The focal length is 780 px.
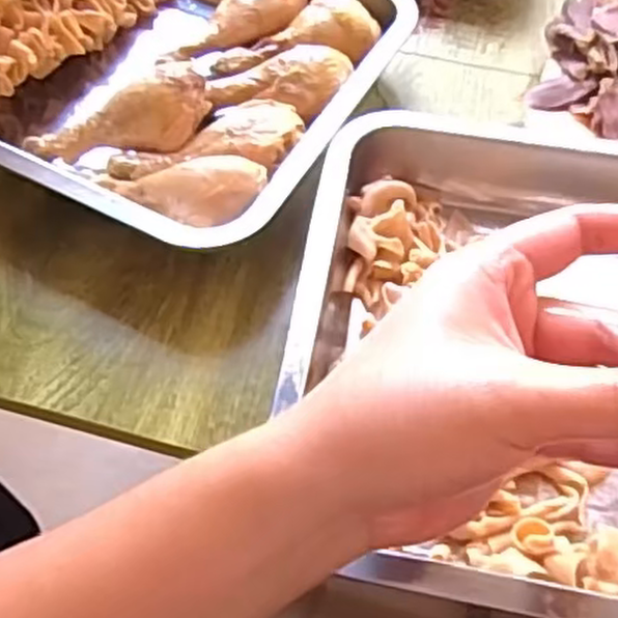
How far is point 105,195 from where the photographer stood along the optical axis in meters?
0.412

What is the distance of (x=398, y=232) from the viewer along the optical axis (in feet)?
1.408

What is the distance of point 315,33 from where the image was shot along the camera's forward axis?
1.627ft

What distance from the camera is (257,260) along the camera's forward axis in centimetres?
40.5

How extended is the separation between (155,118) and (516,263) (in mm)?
258

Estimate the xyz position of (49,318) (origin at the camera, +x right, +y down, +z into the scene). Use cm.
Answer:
(-13.9, 0.5, 41.1)

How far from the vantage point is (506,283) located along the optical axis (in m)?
0.264

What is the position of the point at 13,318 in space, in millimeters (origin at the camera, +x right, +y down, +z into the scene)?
(-159, 5, 412)

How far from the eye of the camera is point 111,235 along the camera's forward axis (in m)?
0.425

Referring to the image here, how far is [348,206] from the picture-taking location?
0.442 metres

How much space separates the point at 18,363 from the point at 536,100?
13.73 inches

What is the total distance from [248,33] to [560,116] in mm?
210

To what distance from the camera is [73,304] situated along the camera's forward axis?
41.4cm

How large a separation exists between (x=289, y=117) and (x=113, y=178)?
10.9 cm

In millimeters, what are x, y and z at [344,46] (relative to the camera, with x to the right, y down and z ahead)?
(23, -169, 494)

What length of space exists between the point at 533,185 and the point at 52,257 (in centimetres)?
31.1

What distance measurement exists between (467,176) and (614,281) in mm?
120

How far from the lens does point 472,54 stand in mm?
549
